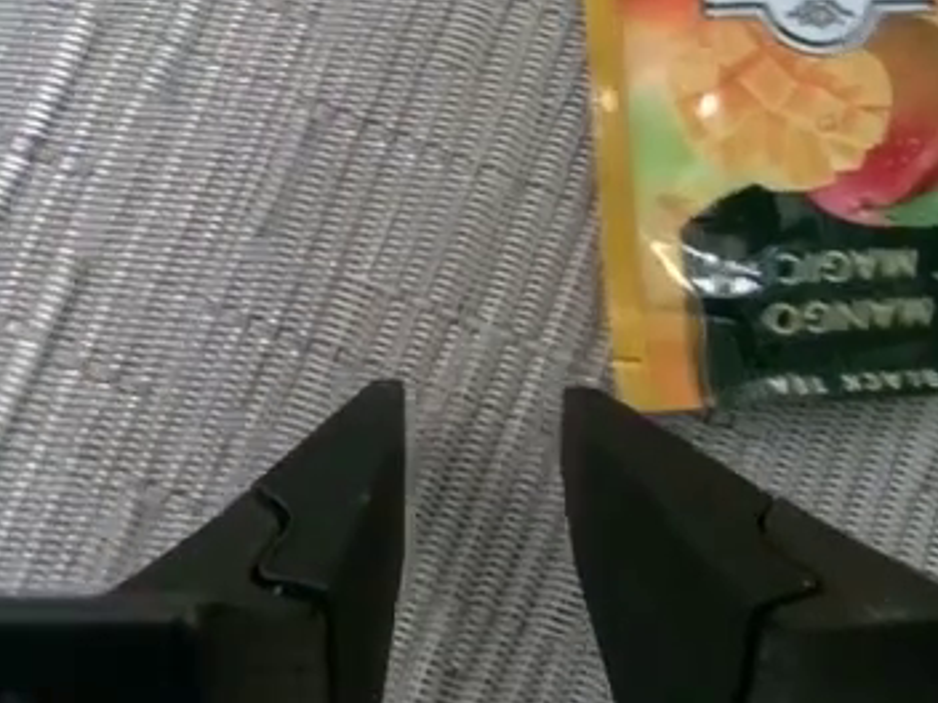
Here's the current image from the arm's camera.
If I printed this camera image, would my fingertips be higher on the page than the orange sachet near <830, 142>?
no
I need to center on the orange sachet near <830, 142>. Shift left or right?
right
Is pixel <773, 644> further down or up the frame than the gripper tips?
down
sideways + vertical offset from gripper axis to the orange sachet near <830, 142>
right by 46 mm and up by 33 mm
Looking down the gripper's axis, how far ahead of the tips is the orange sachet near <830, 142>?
about 22 mm
